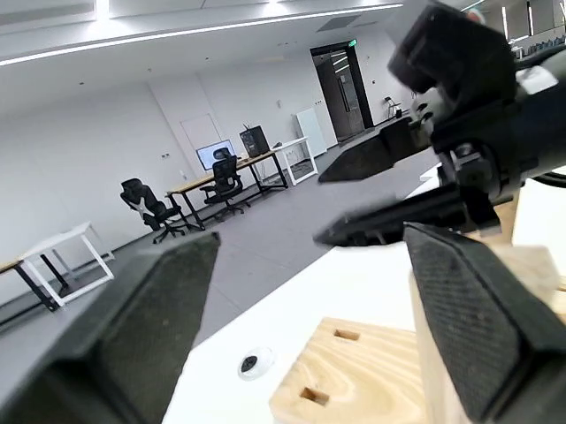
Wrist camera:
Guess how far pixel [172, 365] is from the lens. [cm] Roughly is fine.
7cm
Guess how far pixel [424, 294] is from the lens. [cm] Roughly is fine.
9cm
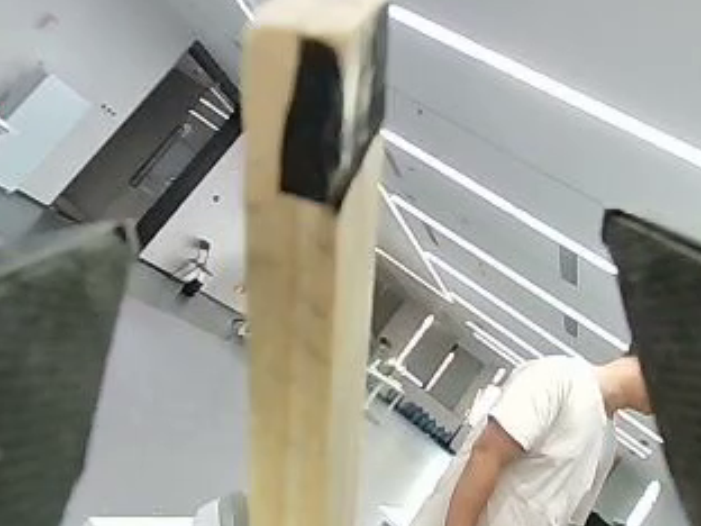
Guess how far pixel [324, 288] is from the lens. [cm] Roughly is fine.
9cm
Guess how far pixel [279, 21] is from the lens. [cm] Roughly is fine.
8cm
